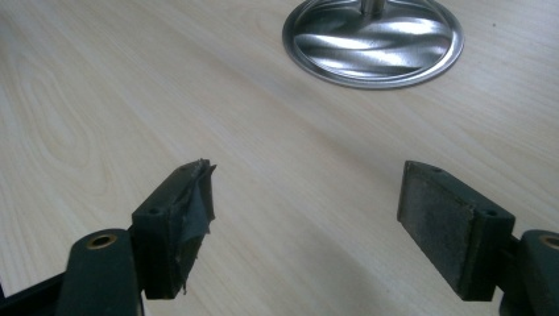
- pixel [425, 242] distance from lens (cm): 8.6
- pixel [23, 196] distance from viewpoint (cm): 18.4
- 3D distance between pixel [332, 84] and pixel [256, 40] (cm): 8.5
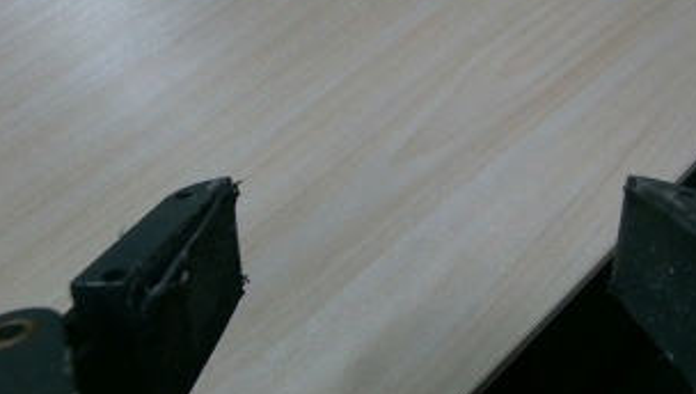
- pixel [266, 360] distance from lens (cm): 14.4
- pixel [477, 172] distance from viewpoint (cm): 15.8
- 3D distance between pixel [477, 172] and pixel [582, 40] (cm): 6.9
